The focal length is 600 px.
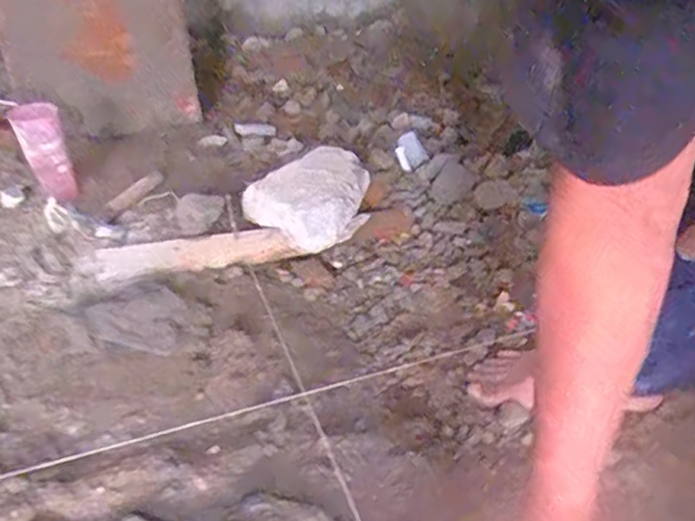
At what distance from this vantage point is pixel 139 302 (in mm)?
820

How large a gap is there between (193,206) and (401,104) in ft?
2.645

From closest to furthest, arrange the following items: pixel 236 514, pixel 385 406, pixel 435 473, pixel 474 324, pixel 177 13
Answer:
pixel 236 514 < pixel 435 473 < pixel 385 406 < pixel 474 324 < pixel 177 13

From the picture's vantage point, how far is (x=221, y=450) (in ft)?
2.078

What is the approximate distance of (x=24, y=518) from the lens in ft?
1.822

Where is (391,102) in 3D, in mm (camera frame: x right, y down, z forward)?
(124, -447, 1687)

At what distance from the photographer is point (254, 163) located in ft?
4.718

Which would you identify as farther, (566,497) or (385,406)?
(385,406)

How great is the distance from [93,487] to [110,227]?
21.43 inches

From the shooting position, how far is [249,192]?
102.0 centimetres

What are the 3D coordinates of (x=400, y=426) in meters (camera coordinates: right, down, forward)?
(0.061, 0.191, 0.684)

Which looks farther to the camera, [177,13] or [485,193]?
[177,13]

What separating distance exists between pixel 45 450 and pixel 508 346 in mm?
583

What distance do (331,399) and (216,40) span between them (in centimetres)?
138.9

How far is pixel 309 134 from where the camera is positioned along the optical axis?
1.569 metres

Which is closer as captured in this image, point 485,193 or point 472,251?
point 472,251

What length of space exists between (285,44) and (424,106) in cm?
82.8

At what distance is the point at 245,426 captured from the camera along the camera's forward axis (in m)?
0.657

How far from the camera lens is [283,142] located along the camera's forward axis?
1.481 metres

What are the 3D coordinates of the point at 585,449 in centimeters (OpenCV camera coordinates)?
(15.0, 11.9, 37.6)

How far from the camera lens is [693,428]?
0.701m

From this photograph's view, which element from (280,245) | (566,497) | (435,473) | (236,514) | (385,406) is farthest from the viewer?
(280,245)

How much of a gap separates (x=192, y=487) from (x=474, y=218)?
0.722 meters
